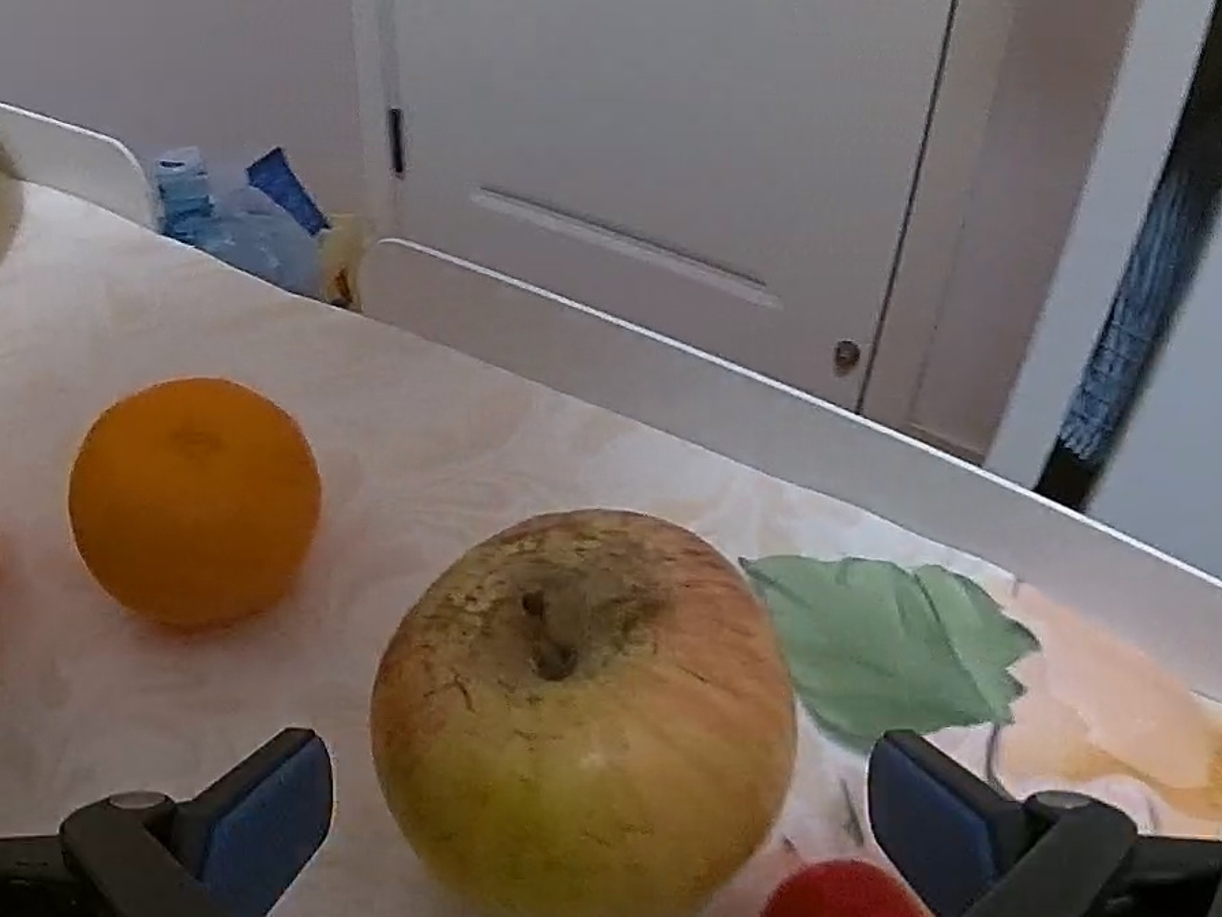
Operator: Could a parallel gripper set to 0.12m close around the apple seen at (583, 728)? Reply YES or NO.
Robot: YES
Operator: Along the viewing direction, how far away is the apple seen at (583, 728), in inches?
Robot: About 5.7in
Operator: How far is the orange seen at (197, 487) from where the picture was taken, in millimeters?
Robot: About 202mm
